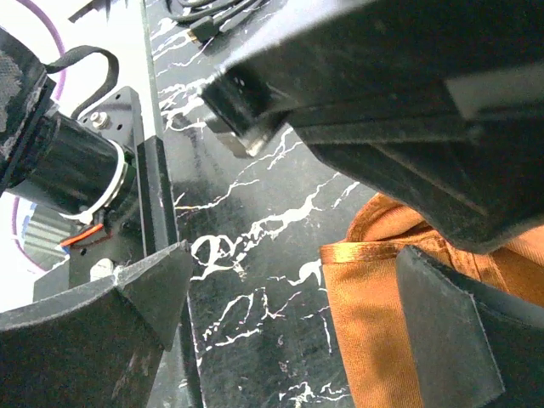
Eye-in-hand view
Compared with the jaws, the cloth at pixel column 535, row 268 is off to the right.
